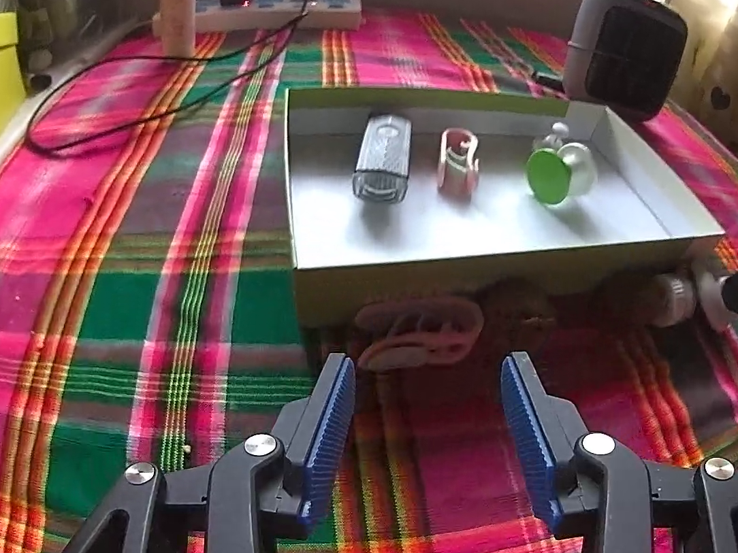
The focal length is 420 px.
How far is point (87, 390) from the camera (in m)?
0.118
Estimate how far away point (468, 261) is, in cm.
15.5
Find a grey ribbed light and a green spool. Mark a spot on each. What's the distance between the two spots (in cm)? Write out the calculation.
Grey ribbed light: pixel (380, 162), depth: about 20.5 cm
Green spool: pixel (553, 175), depth: about 23.2 cm
Difference across the image: about 9.6 cm
Depth difference = 23.2 - 20.5 = 2.7 cm
Distance = sqrt(difference across the image^2 + depth difference^2) = sqrt(9.6^2 + 2.7^2) = 10.0 cm
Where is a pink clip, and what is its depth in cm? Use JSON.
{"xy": [458, 162], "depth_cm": 23.7}
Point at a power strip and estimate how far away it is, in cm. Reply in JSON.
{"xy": [278, 12], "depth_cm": 38.6}
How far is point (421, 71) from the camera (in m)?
0.357
